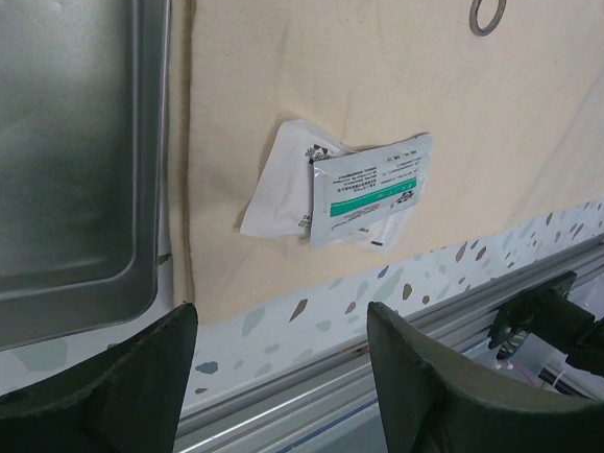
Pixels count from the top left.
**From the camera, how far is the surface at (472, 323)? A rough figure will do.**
46 centimeters.

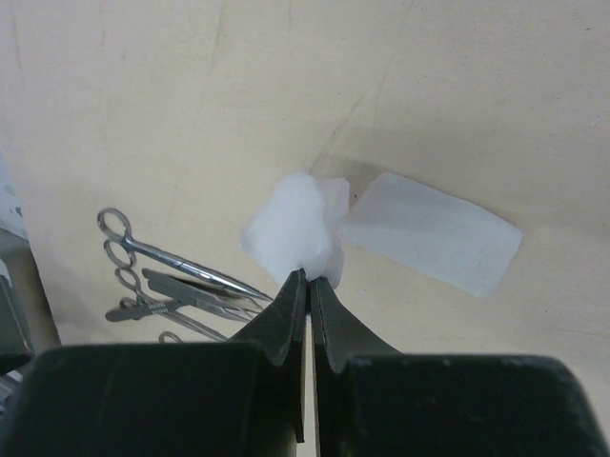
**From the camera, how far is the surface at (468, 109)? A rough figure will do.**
16 centimeters.

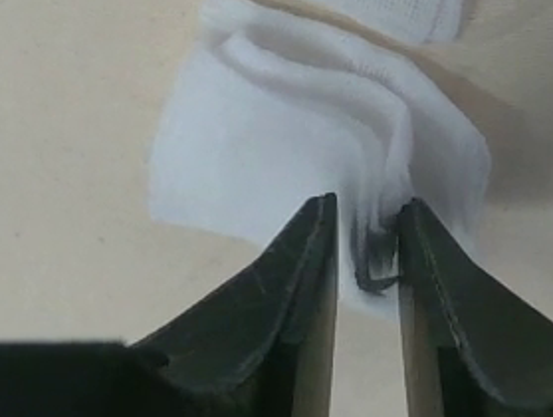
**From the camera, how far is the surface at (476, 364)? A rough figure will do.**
7 centimeters.

